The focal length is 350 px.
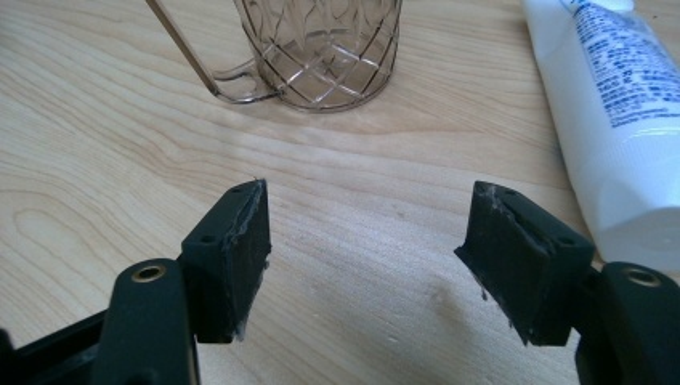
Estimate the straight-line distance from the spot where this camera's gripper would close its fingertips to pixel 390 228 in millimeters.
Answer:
26

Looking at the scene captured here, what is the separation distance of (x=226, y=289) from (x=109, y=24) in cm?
25.3

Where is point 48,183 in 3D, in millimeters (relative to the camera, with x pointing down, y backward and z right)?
(-4, -163, -137)

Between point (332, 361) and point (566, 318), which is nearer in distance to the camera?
point (566, 318)

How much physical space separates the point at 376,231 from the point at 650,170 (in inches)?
3.31

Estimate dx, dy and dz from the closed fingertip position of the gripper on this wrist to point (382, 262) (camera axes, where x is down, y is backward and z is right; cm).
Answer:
(1.9, -1.5, 0.7)

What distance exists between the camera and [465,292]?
119mm

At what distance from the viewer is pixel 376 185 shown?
0.478ft

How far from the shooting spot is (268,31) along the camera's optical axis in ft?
0.446

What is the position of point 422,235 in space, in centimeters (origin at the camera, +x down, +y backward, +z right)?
(1.6, -13.2, 3.1)

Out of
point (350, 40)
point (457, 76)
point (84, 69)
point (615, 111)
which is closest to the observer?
point (615, 111)

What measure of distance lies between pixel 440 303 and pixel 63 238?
0.507 feet

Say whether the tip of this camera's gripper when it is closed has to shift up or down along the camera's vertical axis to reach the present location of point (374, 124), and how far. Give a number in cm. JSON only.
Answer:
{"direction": "up", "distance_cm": 3.8}

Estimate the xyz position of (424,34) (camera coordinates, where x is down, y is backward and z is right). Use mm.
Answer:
(-90, -197, 48)

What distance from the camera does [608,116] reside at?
0.111 meters

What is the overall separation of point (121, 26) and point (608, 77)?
276 millimetres

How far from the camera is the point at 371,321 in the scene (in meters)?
0.117

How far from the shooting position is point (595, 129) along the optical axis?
0.114 metres

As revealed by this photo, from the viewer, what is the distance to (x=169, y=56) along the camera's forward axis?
0.209 meters

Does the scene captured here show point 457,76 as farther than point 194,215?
Yes

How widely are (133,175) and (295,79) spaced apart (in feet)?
0.286

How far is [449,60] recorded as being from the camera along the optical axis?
0.184 metres

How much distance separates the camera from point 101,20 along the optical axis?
0.241 meters

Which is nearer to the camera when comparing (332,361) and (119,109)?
(332,361)

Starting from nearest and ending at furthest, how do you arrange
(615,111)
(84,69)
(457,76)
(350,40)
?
1. (615,111)
2. (350,40)
3. (457,76)
4. (84,69)

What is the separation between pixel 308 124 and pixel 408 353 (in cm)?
10.8

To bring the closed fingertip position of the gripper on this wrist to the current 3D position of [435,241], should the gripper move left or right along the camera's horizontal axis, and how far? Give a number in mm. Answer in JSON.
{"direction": "right", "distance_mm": 27}
